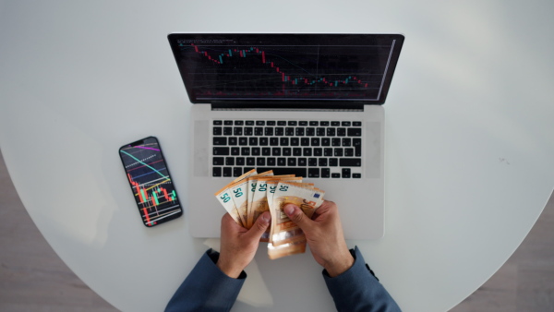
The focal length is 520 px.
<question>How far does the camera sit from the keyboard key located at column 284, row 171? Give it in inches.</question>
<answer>Roughly 36.8 in from the viewpoint.</answer>
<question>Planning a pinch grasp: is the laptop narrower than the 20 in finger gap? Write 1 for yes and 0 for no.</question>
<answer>1</answer>
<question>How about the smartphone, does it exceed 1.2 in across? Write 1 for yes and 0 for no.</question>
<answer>1</answer>
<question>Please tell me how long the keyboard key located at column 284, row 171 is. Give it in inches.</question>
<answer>Around 3.6 in long.</answer>
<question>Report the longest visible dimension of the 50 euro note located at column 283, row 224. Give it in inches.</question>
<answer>close to 5.4 in</answer>
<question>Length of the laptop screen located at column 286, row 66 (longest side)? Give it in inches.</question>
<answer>I'd say 14.1 in.</answer>
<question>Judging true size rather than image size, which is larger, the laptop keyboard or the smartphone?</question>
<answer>the laptop keyboard</answer>
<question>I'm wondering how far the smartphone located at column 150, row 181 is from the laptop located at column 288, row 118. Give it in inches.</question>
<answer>10.8 in</answer>
